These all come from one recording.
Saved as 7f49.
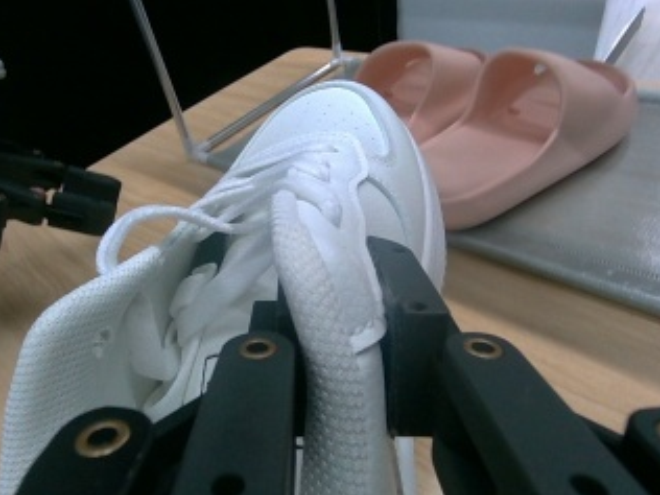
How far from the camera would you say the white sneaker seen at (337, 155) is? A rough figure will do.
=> 15 cm
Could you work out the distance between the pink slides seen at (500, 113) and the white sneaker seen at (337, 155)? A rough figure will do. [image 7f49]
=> 28 cm
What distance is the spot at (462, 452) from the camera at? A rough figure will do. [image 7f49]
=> 7 cm
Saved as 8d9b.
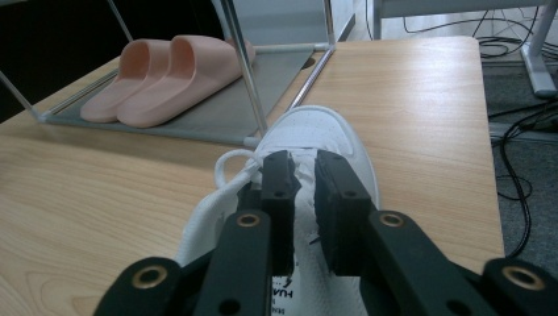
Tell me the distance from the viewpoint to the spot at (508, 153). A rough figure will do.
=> 102 cm
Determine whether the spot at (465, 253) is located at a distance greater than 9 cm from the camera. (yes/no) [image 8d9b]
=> yes
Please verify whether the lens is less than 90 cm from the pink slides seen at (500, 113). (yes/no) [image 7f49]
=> yes
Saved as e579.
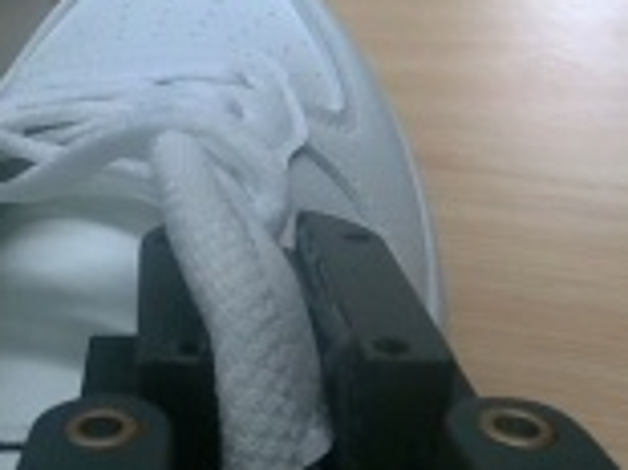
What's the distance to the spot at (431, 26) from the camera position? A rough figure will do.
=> 35 cm
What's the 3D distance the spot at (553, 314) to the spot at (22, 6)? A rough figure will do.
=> 28 cm
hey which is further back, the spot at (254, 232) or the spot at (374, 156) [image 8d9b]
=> the spot at (374, 156)
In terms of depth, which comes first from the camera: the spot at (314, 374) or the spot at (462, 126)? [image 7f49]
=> the spot at (314, 374)
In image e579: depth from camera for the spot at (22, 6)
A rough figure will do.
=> 40 cm
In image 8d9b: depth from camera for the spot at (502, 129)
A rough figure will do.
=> 112 cm
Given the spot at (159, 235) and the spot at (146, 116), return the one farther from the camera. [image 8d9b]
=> the spot at (146, 116)
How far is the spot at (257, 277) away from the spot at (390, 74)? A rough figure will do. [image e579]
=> 25 cm
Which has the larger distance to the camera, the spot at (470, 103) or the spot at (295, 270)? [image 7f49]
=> the spot at (470, 103)
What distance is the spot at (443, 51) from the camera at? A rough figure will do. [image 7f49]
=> 40 cm
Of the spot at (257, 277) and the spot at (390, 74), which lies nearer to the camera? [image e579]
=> the spot at (257, 277)
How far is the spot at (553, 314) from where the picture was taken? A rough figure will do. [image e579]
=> 25 cm
